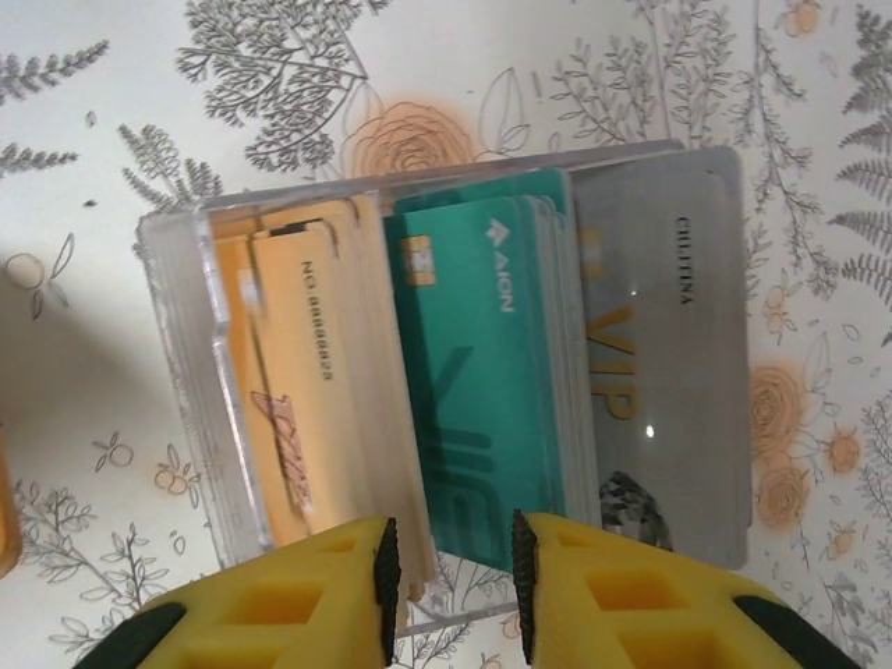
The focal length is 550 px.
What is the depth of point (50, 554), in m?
0.143
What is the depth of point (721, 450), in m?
0.117
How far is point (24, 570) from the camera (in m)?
0.141
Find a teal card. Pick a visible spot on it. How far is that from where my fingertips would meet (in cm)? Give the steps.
Where the fingertips would meet: pixel (456, 541), depth ≈ 9.3 cm
Teal card: pixel (463, 258), depth ≈ 11.3 cm
Forward = object depth − fingertip depth = 11.3 − 9.3 = 2.0 cm
Right of the fingertips ≈ 0.2 cm
Down from the fingertips ≈ -5.1 cm
Total distance = √(forward² + right² + down²) = √(2.0² + 0.2² + (-5.1)²) = 5.5 cm
